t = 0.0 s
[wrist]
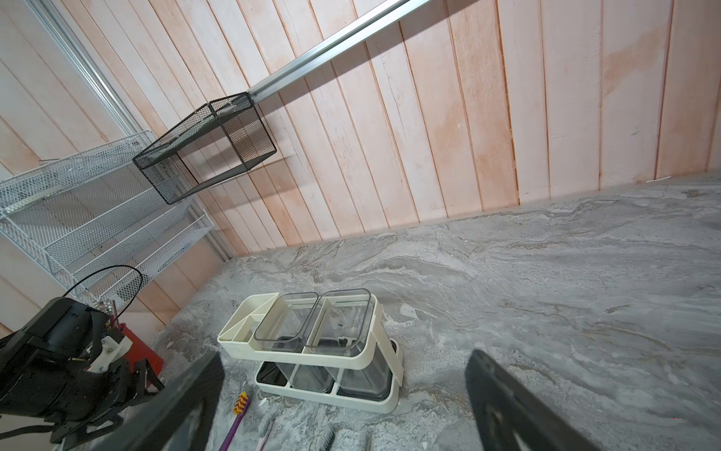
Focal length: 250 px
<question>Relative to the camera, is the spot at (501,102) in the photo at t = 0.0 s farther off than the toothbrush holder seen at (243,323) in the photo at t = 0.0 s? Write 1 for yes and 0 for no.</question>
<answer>1</answer>
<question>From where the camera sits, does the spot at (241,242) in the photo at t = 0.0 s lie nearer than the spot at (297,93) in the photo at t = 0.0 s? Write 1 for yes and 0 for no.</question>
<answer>0</answer>
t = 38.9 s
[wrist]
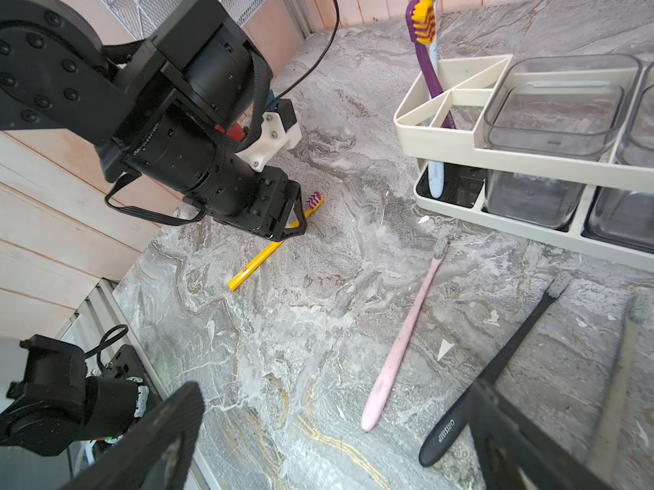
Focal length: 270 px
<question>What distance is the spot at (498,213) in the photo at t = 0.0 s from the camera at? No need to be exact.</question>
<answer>49 cm</answer>
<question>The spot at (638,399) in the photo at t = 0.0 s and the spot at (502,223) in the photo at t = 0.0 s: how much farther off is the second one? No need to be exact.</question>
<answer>24 cm</answer>
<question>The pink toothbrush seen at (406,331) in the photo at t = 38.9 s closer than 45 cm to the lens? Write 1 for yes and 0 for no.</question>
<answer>1</answer>
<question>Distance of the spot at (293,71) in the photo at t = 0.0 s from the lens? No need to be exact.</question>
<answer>51 cm</answer>
